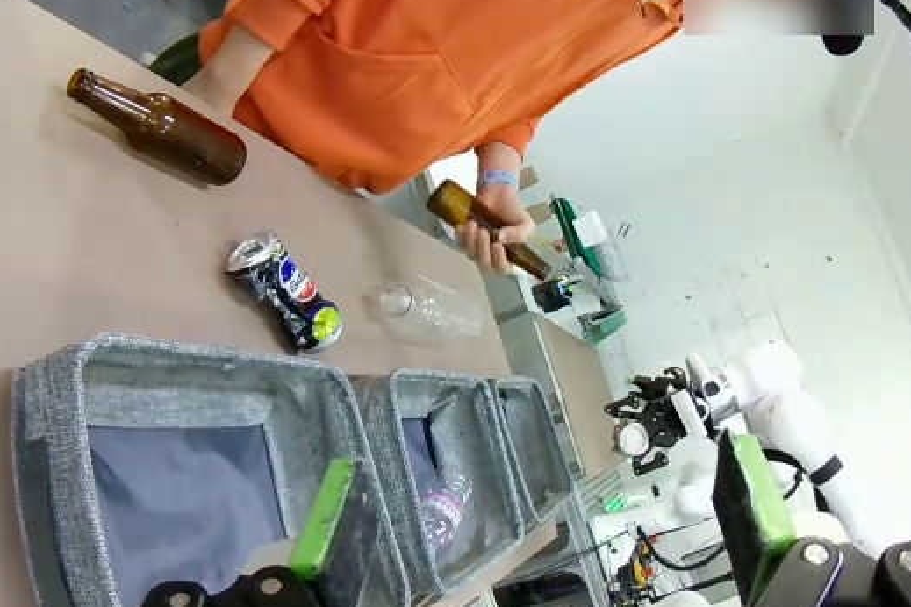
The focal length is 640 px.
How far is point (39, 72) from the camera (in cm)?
42.6
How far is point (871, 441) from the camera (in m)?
3.112
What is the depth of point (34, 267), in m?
0.377
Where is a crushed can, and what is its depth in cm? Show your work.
Pixel: (285, 292)
Endpoints: (242, 243), (332, 343)
Size in the image = sqrt((332 - 242)^2 + (343 - 243)^2) = 135 px
True size ≈ 13.1 cm
Depth = focal length * true size / size in the image = 640 * 13.1 / 135 = 62.1 cm
